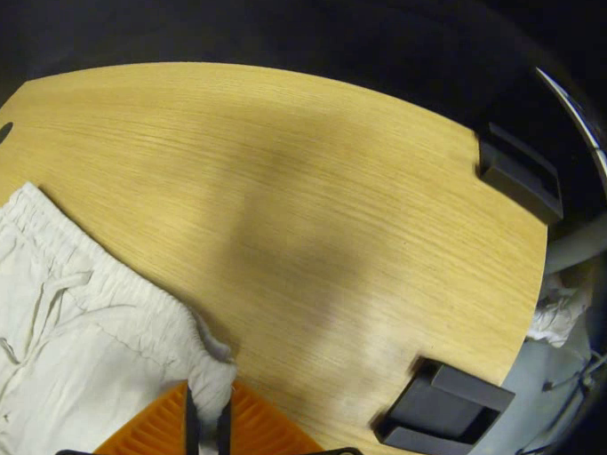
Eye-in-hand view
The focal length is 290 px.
Q1. Straight-line distance, the wood-grain worktop at x=273, y=203 to the surface at x=421, y=279?
A1. About 3.8 in.

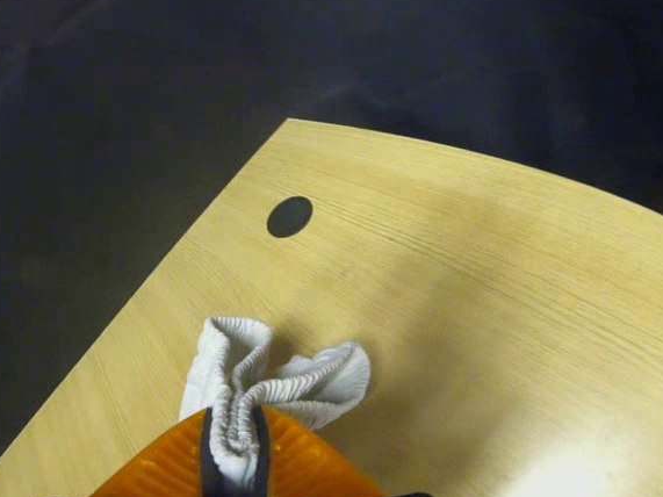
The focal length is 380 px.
Q2. Straight-line distance, the surface at x=5, y=314 to the surface at x=191, y=42?
A2. About 20.9 in.

